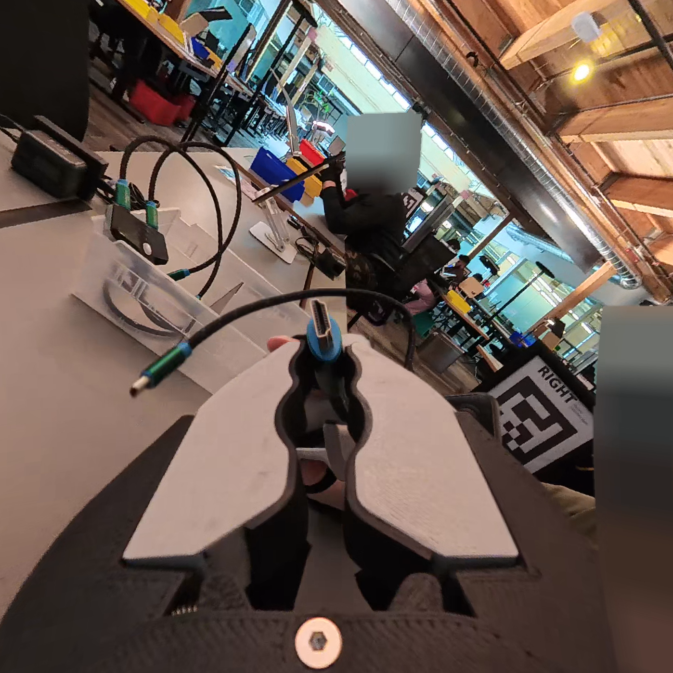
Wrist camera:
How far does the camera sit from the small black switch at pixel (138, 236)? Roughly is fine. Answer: about 46 cm
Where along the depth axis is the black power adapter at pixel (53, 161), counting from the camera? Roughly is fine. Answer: about 58 cm
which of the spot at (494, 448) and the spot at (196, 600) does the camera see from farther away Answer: the spot at (494, 448)
